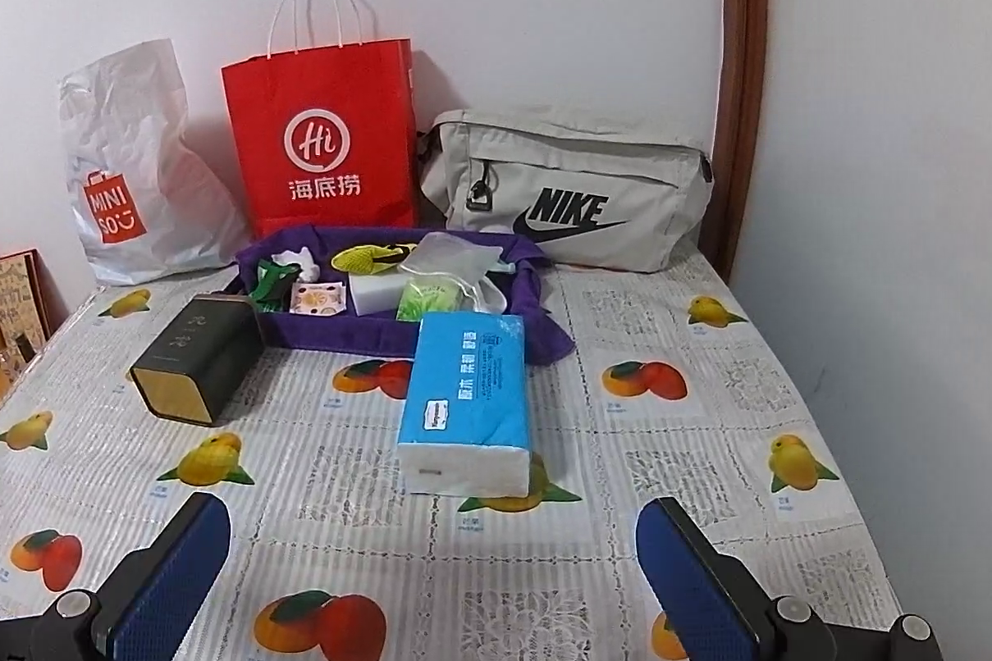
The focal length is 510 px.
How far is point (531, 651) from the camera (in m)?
0.257
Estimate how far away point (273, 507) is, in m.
0.349
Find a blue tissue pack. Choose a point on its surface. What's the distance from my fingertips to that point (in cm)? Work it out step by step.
Where the fingertips would meet: at (438, 496), depth: about 12.9 cm
Blue tissue pack: at (462, 441), depth: about 32.4 cm
Ahead = object depth - fingertip depth = 32.4 - 12.9 = 19.5 cm
Right of the fingertips: about 1.7 cm
Down from the fingertips: about 1.8 cm
Total distance = sqrt(ahead^2 + right^2 + down^2) = sqrt(19.5^2 + 1.7^2 + 1.8^2) = 19.7 cm
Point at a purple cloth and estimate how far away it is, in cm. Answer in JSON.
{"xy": [375, 334], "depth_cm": 47.7}
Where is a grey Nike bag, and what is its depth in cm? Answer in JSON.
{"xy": [594, 189], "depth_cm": 56.1}
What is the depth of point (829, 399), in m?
0.509
